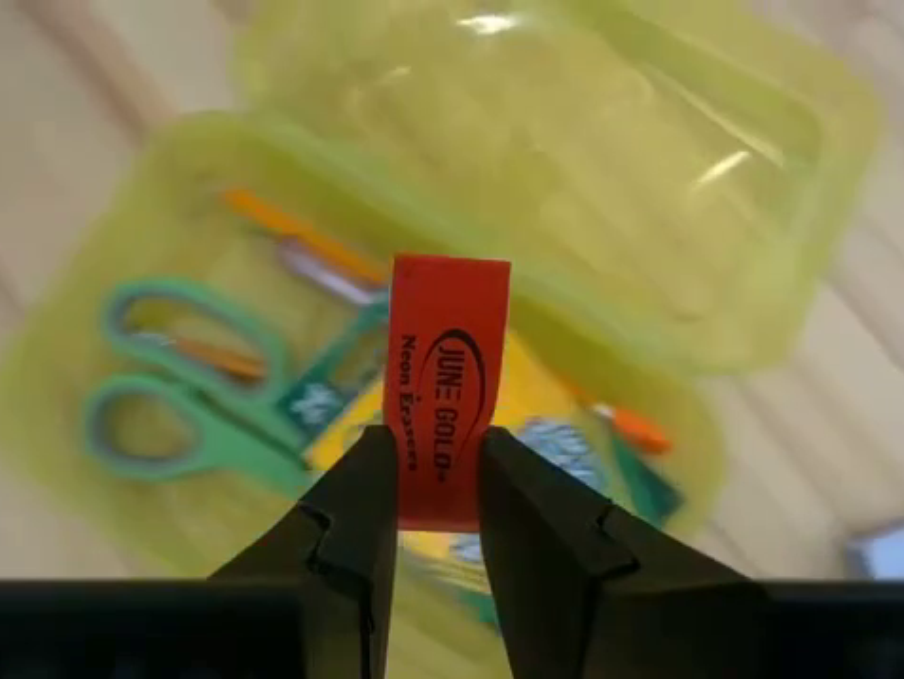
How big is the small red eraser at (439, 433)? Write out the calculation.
Real size ≈ 4.4 cm
Edges: (432, 530), (452, 258)
Size in pixels = √((452 - 432)² + (530 - 258)²) = 273 px
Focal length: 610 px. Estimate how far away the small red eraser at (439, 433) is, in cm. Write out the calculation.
Depth = focal length × real size / size in pixels = 610 × 4.4 / 273 = 9.8 cm
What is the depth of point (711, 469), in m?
0.23
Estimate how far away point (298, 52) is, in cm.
25.6
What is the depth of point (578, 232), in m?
0.25
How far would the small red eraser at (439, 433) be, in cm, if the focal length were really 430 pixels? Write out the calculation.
Depth = focal length × real size / size in pixels = 430 × 4.4 / 273 = 6.9 cm
